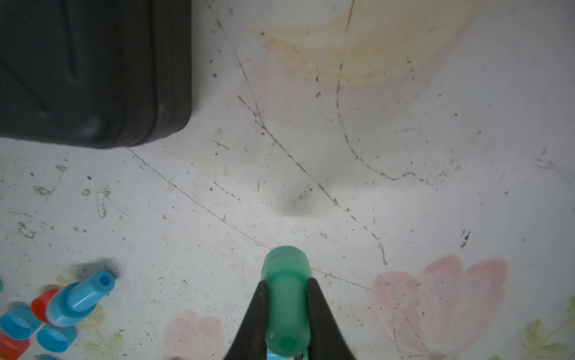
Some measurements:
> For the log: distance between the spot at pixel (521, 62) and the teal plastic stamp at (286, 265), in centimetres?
16.8 cm
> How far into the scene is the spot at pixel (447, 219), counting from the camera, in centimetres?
14.5 cm
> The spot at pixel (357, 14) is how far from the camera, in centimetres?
10.8 cm
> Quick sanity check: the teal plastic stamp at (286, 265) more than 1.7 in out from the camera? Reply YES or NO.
YES
